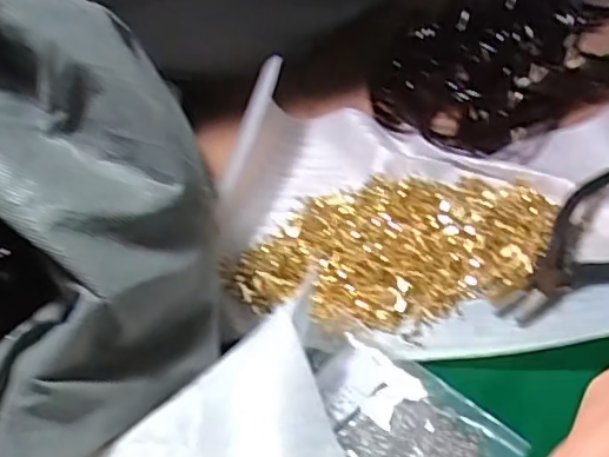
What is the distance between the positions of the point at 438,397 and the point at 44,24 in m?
0.291

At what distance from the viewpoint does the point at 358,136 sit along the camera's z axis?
1.887ft

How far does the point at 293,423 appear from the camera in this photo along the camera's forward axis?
295mm

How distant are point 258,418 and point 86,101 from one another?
17.9 cm

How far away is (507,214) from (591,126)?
6.01 inches

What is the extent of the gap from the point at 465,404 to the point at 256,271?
175 millimetres

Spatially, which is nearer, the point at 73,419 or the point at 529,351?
the point at 73,419

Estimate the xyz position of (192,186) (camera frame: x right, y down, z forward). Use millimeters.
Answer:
(-59, -22, 348)

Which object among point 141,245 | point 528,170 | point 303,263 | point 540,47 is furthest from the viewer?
point 540,47

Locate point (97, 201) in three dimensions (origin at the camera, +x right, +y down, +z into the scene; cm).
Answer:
(-10.1, -1.3, 32.2)

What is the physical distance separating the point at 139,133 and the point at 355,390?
0.611ft

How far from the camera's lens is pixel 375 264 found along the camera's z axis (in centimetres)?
44.7

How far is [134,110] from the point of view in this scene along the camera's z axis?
1.104ft

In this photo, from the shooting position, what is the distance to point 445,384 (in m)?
0.385

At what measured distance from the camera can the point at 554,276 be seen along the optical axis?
0.432 meters

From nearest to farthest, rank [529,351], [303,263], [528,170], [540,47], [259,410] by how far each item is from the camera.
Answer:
[259,410] → [529,351] → [303,263] → [528,170] → [540,47]

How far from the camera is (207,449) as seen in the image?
29.9 centimetres

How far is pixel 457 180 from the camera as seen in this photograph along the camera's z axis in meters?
0.525

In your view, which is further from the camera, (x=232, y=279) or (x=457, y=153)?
(x=457, y=153)

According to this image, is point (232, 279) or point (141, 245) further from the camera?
point (232, 279)

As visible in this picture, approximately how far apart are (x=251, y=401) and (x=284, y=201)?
25.0 cm

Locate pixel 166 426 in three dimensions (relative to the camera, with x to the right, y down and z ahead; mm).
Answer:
(-67, 97, 324)

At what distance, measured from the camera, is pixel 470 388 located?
385 millimetres
